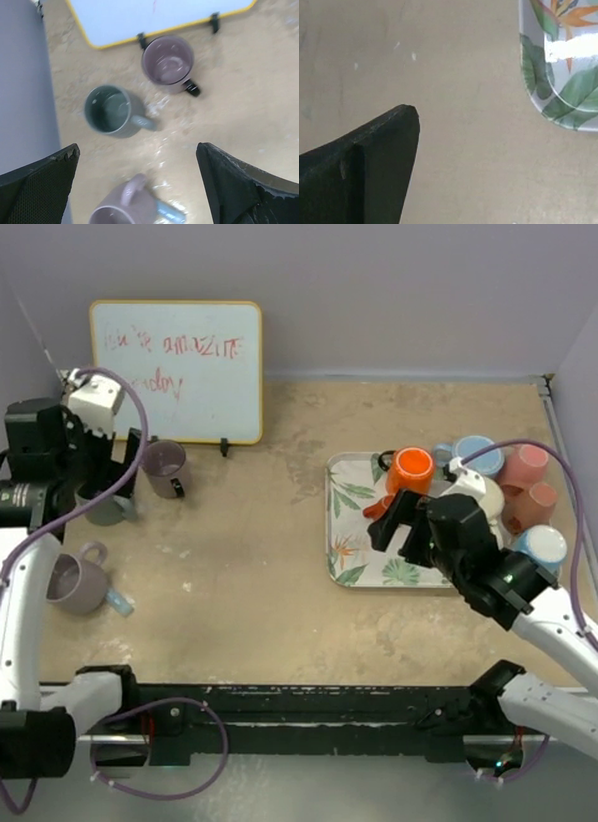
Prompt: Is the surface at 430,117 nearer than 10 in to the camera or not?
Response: no

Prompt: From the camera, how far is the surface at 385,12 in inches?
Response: approximately 17.0 in

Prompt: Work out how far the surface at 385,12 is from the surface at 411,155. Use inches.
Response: approximately 11.8 in

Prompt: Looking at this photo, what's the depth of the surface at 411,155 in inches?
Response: approximately 6.0 in

